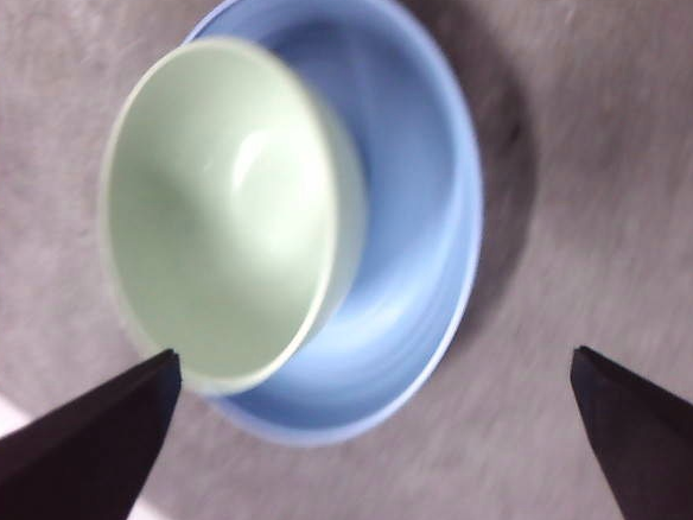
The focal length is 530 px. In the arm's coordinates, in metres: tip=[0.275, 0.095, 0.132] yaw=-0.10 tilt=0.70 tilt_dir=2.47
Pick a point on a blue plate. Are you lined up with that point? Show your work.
Blue plate: pixel (337, 30)
Going straight down, the gripper lands at: (529, 313)
Gap right in the picture ≈ -0.085 m
Gap up in the picture ≈ 0.121 m
Picture right, in the arm's axes = (cos(yaw), sin(yaw)) = (cos(-0.10), sin(-0.10)) = (0.995, -0.100)
Picture up, in the arm's axes = (-sin(yaw), cos(yaw)) = (0.100, 0.995)
Move = gap right · picture right + gap up · picture up = -0.085 · (0.995, -0.100) + 0.121 · (0.100, 0.995) = (-0.072, 0.129) m
New position = tip + move = (0.275, 0.095) + (-0.072, 0.129) = (0.203, 0.224) m
Length of the move = √((-0.072)² + 0.129²) = 0.148 m
Lined up (within 0.02 m)? 0.148 ≥ 0.02, so no
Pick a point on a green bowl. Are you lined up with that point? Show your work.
Green bowl: pixel (231, 203)
Going straight down, the gripper lands at: (529, 313)
Gap right in the picture ≈ -0.150 m
Gap up in the picture ≈ 0.043 m
Picture right, in the arm's axes = (cos(yaw), sin(yaw)) = (cos(-0.10), sin(-0.10)) = (0.995, -0.100)
Picture up, in the arm's axes = (-sin(yaw), cos(yaw)) = (0.100, 0.995)
Move = gap right · picture right + gap up · picture up = -0.150 · (0.995, -0.100) + 0.043 · (0.100, 0.995) = (-0.145, 0.058) m
New position = tip + move = (0.275, 0.095) + (-0.145, 0.058) = (0.130, 0.153) m
Length of the move = √((-0.145)² + 0.058²) = 0.156 m
Lined up (within 0.02 m)? 0.156 ≥ 0.02, so no
